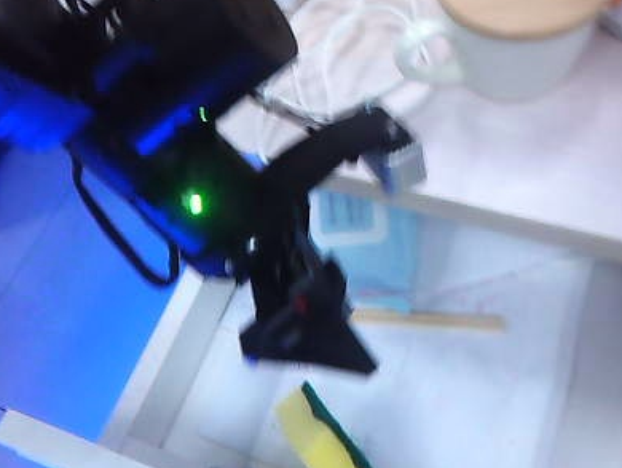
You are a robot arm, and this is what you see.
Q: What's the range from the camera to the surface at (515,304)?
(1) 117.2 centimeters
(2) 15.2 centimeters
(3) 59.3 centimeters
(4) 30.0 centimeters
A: 3
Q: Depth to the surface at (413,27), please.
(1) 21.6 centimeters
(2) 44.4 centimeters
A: 2
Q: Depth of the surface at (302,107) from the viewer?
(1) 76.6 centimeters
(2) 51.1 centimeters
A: 2
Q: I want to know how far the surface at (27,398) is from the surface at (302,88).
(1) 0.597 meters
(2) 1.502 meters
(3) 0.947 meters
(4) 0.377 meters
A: 3
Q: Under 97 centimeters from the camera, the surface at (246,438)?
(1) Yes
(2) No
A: 1
